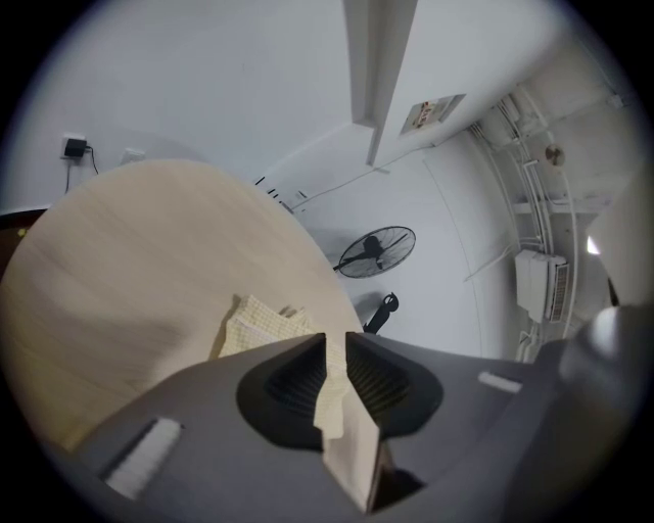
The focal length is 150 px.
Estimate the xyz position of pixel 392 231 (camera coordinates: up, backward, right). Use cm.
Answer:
(21.3, -113.4, 47.6)

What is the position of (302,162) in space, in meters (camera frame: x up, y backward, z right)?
(0.721, -1.032, -0.214)

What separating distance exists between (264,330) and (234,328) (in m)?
0.046

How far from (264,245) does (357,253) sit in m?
1.113

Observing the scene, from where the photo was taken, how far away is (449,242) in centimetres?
160.4

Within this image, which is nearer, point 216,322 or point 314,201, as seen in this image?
point 216,322

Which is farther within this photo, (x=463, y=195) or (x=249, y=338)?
(x=463, y=195)

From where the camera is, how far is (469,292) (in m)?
1.663

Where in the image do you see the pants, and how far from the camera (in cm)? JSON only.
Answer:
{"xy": [262, 324], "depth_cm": 20.6}

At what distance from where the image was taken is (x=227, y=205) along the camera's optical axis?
0.261 metres

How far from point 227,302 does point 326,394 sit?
0.247 m

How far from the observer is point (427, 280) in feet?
5.615

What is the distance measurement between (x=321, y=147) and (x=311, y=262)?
0.895 metres

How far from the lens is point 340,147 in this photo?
102.7 centimetres

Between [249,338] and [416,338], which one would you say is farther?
[416,338]

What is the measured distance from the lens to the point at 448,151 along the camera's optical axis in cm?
139.0

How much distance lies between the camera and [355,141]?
998mm

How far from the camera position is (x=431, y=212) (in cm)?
157.3
